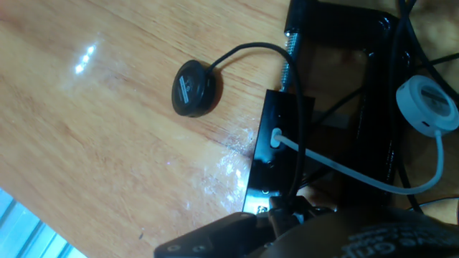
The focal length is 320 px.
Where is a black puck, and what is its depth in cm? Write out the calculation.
Position in the image: (193, 87)
Edge pixels: (191, 117), (197, 60)
Size in the image = sqrt((197 - 191)**2 + (117 - 60)**2) = 57 px
True size ~ 6.0 cm
Depth = focal length * true size / size in the image = 320 * 6.0 / 57 = 33.7 cm
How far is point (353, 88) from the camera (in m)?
0.35
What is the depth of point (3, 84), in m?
0.41
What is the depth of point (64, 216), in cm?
39.3
